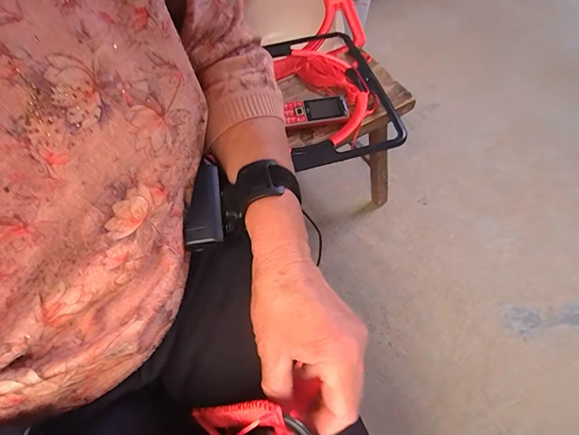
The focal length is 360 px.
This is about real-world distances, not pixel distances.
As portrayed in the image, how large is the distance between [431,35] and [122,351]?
1.638 meters

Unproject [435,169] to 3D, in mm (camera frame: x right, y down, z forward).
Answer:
(400, -132, 985)

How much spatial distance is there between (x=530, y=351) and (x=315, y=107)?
67.4cm

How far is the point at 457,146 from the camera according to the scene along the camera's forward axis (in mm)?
1076

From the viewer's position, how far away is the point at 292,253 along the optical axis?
0.270 metres

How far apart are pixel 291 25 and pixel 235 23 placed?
647 millimetres

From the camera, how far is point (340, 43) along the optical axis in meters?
0.801

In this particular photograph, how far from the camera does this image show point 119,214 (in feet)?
0.742

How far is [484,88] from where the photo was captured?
4.506ft

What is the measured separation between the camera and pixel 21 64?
0.166 metres

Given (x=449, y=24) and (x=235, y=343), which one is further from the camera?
(x=449, y=24)

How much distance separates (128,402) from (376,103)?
0.598m

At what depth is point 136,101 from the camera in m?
0.216

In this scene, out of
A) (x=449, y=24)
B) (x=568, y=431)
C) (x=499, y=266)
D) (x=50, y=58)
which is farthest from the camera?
(x=449, y=24)

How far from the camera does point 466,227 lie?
0.888m

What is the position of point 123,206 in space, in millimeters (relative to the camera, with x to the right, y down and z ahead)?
(-105, -7, 226)

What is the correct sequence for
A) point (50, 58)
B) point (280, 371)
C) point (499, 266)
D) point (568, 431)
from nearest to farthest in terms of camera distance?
point (50, 58) < point (280, 371) < point (568, 431) < point (499, 266)

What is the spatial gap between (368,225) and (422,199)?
17.0cm

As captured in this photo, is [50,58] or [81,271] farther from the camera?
[81,271]

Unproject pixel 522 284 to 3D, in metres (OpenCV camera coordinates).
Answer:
(0.526, 0.152, 0.810)

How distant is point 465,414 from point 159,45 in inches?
31.67

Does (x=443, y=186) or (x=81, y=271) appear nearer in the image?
(x=81, y=271)

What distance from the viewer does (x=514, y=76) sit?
1.408 m
